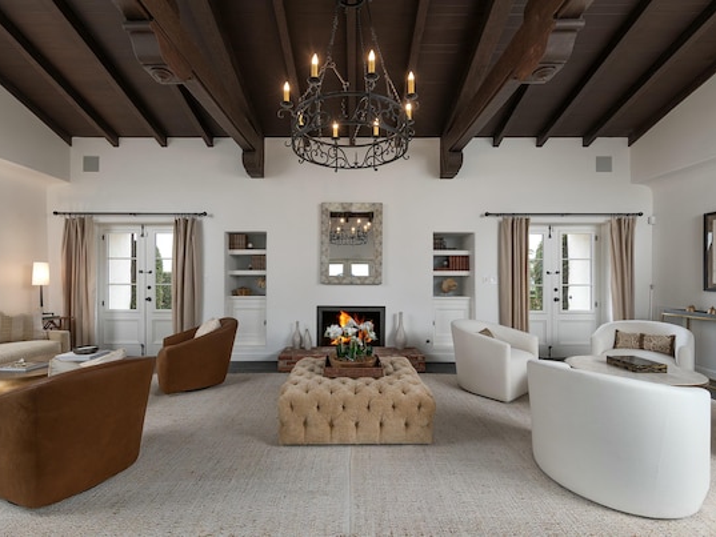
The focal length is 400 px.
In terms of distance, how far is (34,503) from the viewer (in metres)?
2.26

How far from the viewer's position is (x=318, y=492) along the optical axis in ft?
8.27

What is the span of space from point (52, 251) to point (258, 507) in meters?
6.18

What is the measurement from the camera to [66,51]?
4646mm

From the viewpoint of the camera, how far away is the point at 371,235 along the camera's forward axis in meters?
6.39

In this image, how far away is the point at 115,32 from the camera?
441 centimetres

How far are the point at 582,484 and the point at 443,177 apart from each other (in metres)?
4.81

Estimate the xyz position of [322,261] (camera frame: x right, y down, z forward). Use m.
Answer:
(-0.58, -0.11, 6.36)

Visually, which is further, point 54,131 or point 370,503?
point 54,131

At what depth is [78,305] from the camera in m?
6.19

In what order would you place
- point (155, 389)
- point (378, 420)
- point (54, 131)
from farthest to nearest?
1. point (54, 131)
2. point (155, 389)
3. point (378, 420)

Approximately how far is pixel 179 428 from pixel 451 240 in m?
5.15

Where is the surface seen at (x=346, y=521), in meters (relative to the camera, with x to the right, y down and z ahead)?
(-0.07, 1.42, 2.23)

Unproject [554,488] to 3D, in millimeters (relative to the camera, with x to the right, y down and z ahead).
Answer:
(1252, 1408, 2581)

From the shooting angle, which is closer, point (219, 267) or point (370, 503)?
point (370, 503)

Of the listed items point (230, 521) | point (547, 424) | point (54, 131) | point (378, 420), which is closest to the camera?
point (230, 521)

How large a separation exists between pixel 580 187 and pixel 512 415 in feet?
14.2

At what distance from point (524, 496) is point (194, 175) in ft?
20.0

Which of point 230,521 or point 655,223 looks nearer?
point 230,521

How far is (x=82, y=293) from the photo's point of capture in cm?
620

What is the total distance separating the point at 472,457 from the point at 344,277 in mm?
3752

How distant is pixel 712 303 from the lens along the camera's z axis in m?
5.37

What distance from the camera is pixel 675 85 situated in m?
5.31
